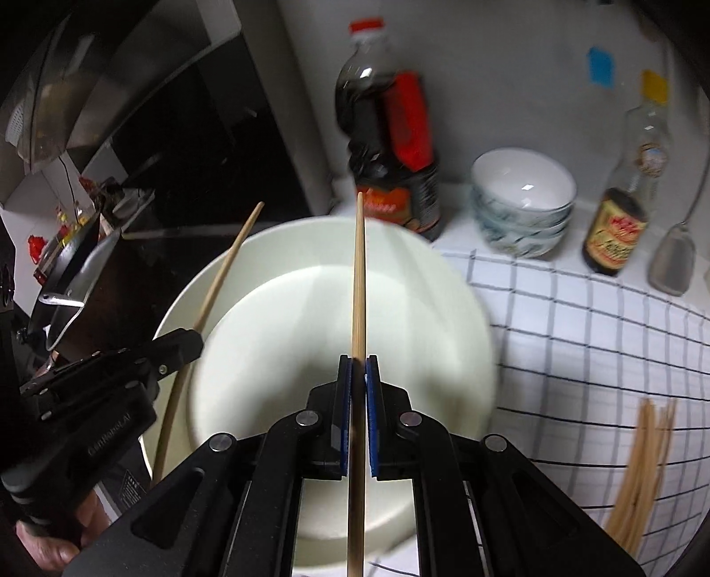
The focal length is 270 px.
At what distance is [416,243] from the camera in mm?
212

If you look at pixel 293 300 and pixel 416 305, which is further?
pixel 293 300

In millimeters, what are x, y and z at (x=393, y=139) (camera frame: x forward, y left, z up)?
(230, -36, 158)

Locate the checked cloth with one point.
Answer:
(599,337)

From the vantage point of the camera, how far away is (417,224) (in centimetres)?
29.0

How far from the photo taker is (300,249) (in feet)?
0.910

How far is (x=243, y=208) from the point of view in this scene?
390mm

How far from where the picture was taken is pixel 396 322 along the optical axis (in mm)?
236

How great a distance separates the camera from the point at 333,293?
0.269 m

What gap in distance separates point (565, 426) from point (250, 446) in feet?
0.791

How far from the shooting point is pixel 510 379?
205 mm

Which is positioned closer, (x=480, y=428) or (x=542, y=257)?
(x=480, y=428)

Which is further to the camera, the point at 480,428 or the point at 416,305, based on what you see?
the point at 416,305

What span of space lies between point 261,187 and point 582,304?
0.423 metres

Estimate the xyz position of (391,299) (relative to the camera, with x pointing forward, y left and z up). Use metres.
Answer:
(0.250, -0.032, 0.003)

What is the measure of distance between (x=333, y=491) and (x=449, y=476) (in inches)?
5.97

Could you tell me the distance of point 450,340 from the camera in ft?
0.696

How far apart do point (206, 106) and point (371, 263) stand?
294 millimetres
